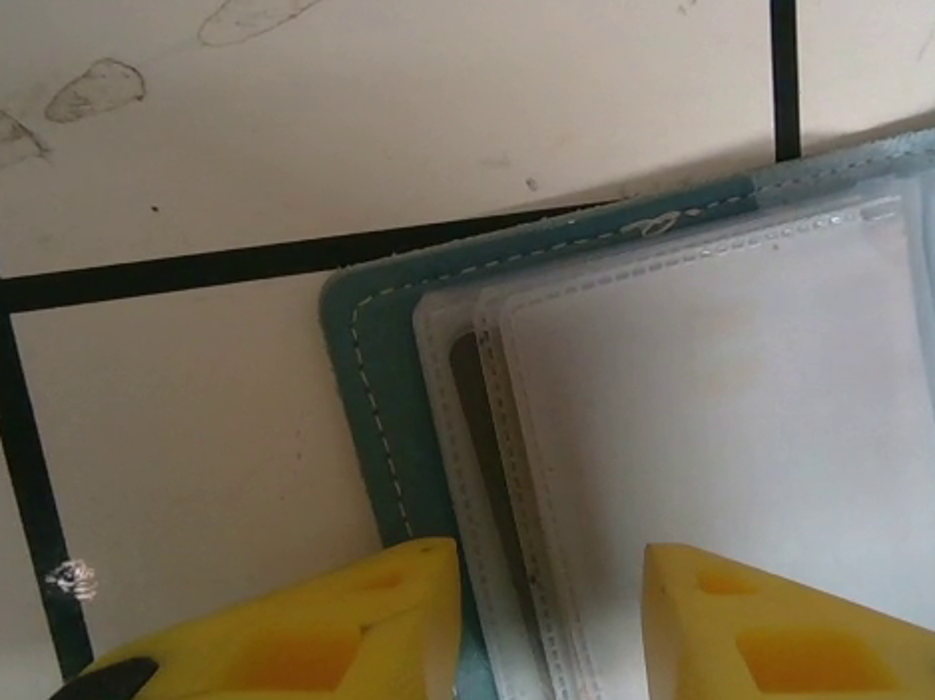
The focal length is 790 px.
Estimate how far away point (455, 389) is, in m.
0.096
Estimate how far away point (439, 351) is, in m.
0.095
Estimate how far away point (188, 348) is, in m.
0.093
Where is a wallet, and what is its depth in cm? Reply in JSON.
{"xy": [874, 371], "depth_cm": 10.7}
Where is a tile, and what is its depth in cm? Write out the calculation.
Pixel: (200, 447)
Endpoints: (54, 485), (343, 426)
Apparent size = sqrt((343 - 54)^2 + (485 - 426)^2) = 295 px
Actual size: about 3.4 cm
Distance = focal length * actual size / apparent size = 790 * 3.4 / 295 = 9.1 cm
